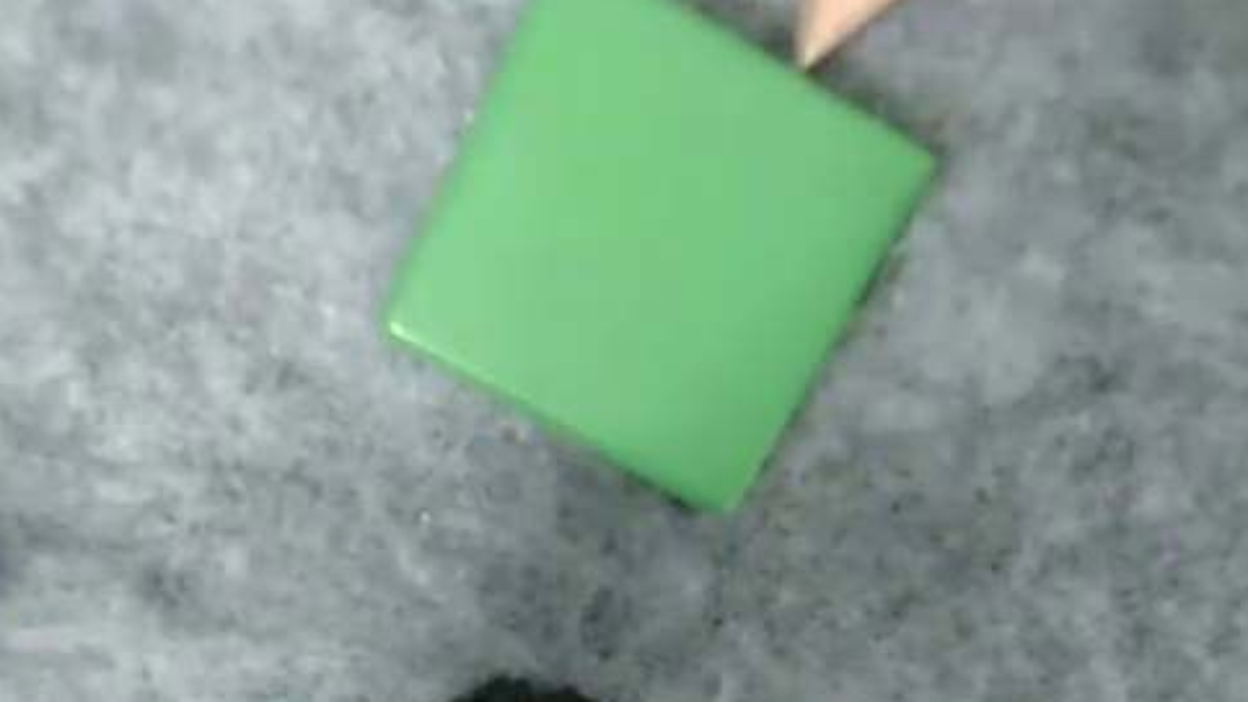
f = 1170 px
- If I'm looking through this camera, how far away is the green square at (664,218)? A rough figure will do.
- Estimated at 10 cm.
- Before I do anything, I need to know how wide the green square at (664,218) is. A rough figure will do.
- The green square at (664,218): about 3 cm.
